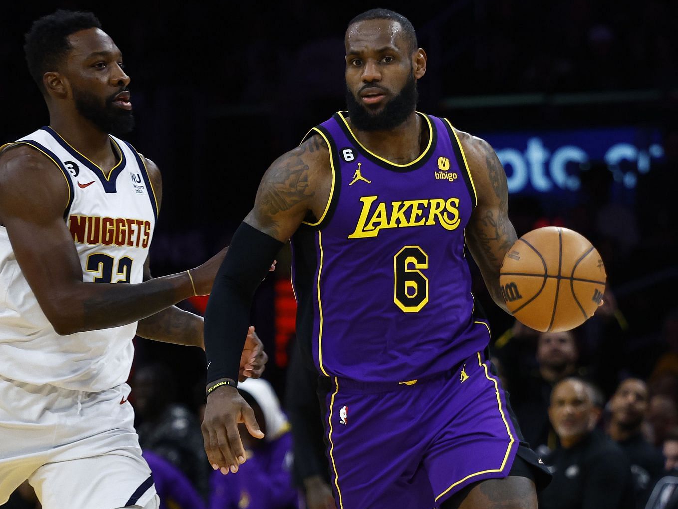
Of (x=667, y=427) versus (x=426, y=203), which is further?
(x=667, y=427)

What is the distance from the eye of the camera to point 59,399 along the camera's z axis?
8667 mm

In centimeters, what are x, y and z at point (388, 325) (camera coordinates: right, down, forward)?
(16, 23, 850)

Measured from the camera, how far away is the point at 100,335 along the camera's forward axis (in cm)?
883

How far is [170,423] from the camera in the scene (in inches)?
727

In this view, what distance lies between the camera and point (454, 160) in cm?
877

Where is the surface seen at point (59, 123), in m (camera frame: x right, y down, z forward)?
(-1.00, -0.47, 9.24)

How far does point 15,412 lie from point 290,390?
5.69m

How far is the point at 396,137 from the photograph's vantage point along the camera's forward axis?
880 cm

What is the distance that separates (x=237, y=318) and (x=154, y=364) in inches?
430

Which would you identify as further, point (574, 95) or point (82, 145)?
point (574, 95)

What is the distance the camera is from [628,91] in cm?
2295

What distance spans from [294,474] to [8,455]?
6595 millimetres

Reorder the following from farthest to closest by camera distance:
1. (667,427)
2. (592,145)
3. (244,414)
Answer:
(592,145), (667,427), (244,414)

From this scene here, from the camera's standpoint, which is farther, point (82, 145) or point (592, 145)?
point (592, 145)

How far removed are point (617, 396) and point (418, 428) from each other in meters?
8.13

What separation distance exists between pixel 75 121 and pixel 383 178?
4.28ft

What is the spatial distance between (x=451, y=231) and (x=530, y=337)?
925 cm

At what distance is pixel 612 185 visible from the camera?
2184 centimetres

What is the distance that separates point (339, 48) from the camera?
25.1 metres

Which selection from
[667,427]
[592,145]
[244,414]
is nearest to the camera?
[244,414]

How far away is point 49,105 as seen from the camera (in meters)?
9.35

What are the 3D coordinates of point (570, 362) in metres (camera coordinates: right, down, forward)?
(1.54, 0.72, 17.15)
